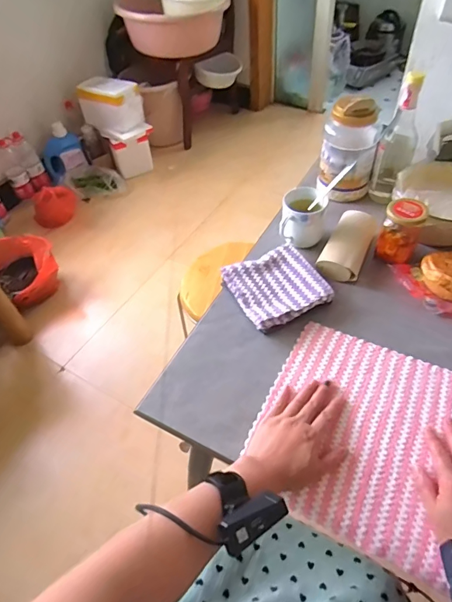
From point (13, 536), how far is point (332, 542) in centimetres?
82.0

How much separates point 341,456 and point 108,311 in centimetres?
115.2

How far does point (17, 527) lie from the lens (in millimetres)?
1038

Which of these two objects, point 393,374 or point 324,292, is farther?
point 324,292

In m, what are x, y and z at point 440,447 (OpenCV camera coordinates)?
(0.271, 0.185, 0.526)

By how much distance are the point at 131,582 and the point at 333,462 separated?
10.95 inches

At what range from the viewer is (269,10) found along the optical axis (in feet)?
6.506

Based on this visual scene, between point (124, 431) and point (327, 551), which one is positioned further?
point (124, 431)

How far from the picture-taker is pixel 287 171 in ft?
6.336

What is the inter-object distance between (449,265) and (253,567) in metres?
0.543

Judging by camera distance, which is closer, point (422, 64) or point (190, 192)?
point (422, 64)

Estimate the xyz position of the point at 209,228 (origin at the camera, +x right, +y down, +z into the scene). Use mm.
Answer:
(-69, -300, 1729)

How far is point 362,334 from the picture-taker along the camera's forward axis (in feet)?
2.241

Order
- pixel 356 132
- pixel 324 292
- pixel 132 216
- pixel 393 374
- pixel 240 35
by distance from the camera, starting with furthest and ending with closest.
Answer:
pixel 240 35 → pixel 132 216 → pixel 356 132 → pixel 324 292 → pixel 393 374

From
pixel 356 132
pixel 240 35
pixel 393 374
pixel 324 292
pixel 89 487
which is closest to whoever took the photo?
pixel 393 374

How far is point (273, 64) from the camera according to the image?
2126 millimetres

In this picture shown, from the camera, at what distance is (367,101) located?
74.0cm

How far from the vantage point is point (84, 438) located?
1188 millimetres

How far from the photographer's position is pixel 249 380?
0.616 metres

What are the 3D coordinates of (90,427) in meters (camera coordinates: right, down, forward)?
(-0.394, 0.367, 1.209)

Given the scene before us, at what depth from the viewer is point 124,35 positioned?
193.0 cm

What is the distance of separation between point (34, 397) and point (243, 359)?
36.18 inches

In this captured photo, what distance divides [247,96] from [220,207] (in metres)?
0.878
